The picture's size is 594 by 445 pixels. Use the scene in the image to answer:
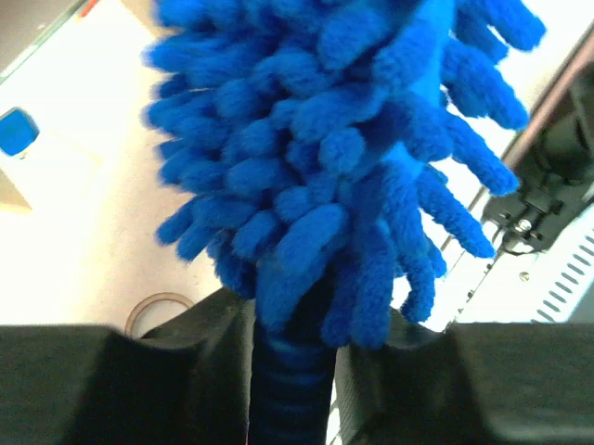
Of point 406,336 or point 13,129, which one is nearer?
point 406,336

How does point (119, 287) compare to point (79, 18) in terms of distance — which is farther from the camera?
point (79, 18)

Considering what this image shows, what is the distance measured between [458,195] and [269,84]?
33.5 centimetres

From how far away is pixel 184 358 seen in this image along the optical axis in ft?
0.14

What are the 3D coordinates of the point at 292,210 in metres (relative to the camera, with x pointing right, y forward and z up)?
(-0.001, 0.087, 0.003)

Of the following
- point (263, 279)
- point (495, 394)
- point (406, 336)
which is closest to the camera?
point (495, 394)

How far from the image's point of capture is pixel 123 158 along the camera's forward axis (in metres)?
0.41

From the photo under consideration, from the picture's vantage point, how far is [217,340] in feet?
0.23

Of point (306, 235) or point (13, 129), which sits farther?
point (13, 129)

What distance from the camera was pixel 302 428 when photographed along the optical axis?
9.9 cm

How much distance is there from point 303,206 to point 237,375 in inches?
1.55

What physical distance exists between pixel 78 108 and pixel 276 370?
0.45 metres

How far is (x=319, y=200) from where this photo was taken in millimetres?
86

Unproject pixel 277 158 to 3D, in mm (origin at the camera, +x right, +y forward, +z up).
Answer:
(-5, 91, 16)

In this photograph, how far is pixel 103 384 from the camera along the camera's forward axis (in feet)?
0.10

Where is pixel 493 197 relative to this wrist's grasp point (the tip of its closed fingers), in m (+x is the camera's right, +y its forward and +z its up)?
(0.199, 0.215, 0.042)

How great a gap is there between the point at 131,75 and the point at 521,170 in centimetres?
44.3

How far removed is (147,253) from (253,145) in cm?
34.5

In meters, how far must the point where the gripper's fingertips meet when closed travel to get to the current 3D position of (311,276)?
0.06

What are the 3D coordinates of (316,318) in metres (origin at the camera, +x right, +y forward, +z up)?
(0.005, 0.097, -0.026)

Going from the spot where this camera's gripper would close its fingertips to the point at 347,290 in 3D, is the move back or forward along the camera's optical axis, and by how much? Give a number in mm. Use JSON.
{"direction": "back", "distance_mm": 63}

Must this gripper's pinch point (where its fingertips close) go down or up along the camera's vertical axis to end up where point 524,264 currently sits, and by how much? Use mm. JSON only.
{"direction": "down", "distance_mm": 24}

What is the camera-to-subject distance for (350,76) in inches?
3.20

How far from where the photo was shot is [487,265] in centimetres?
36.1

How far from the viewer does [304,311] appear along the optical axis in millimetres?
98

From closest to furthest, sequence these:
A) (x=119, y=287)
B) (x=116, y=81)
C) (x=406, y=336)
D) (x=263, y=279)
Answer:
(x=406, y=336) → (x=263, y=279) → (x=119, y=287) → (x=116, y=81)

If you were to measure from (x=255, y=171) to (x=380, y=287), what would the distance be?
1.60 inches
